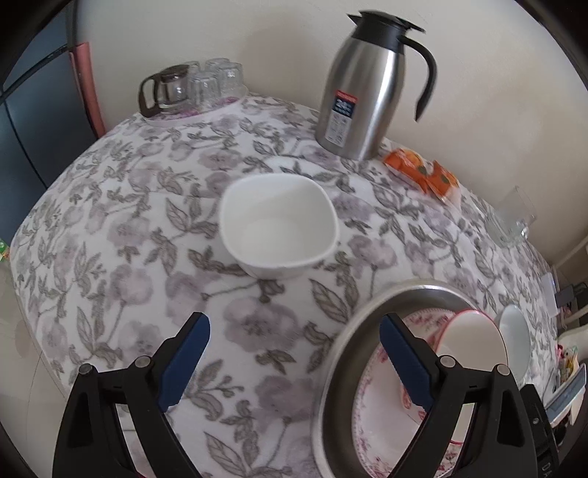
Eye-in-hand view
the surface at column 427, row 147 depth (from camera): 42.3cm.
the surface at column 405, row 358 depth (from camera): 8.1cm.
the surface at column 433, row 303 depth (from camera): 18.7cm.
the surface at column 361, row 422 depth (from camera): 14.0cm.
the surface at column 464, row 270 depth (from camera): 27.8cm.
